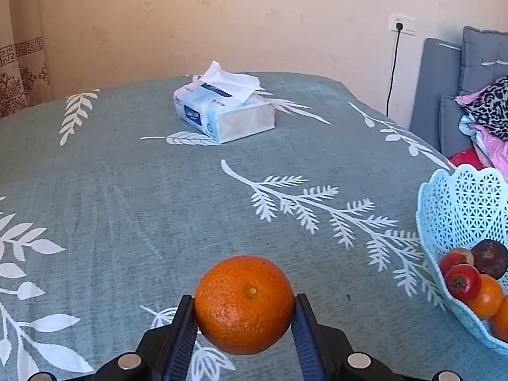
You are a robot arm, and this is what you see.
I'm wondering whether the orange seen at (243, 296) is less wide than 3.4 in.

Yes

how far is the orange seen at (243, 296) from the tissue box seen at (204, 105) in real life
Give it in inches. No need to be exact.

Around 13 in

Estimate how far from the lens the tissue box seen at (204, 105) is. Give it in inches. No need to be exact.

Around 14 in

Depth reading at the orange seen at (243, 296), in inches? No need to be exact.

Around 4 in

